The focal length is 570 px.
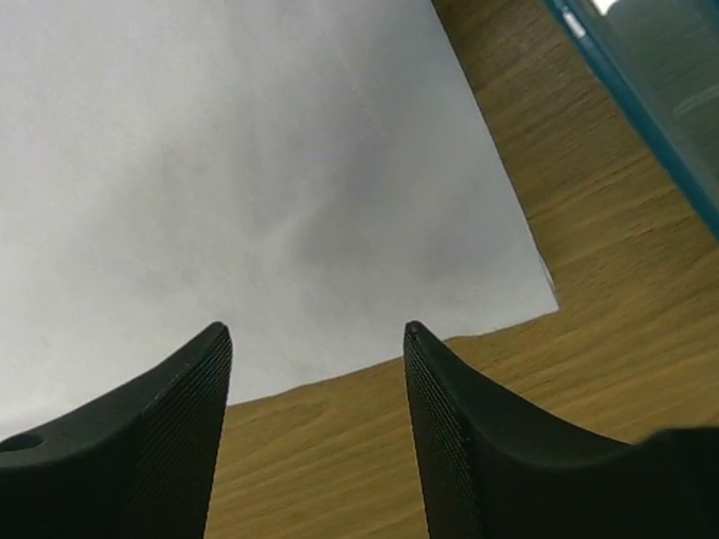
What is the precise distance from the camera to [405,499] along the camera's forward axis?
0.249m

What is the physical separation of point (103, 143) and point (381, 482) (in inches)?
6.83

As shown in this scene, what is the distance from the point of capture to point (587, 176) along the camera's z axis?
0.151 meters

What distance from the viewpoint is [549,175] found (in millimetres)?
152

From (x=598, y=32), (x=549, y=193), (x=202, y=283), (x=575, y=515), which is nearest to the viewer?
(x=575, y=515)

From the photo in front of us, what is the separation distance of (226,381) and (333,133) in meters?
0.070

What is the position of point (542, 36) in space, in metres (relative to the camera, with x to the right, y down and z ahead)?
(0.042, -0.054, 0.131)

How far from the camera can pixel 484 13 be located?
0.425ft

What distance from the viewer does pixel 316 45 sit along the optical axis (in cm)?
13.7

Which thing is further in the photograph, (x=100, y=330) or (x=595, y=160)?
(x=100, y=330)

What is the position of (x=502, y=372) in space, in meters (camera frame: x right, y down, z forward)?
(0.049, 0.035, 0.197)

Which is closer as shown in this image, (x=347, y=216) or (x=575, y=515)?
(x=575, y=515)

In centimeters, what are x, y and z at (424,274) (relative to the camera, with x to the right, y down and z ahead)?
(2.0, 0.2, 17.5)

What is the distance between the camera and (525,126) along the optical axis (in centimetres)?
14.4

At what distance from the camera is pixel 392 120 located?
5.75 inches

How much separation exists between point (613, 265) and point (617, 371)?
44 mm

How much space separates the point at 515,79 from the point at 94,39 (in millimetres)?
107

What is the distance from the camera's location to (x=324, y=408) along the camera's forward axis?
218 mm

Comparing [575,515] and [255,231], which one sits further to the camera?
[255,231]

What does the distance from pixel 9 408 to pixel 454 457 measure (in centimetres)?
22.8

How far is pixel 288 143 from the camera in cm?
15.3

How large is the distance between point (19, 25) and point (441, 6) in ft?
0.353

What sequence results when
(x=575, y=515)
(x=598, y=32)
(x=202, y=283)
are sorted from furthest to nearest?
(x=202, y=283) → (x=598, y=32) → (x=575, y=515)
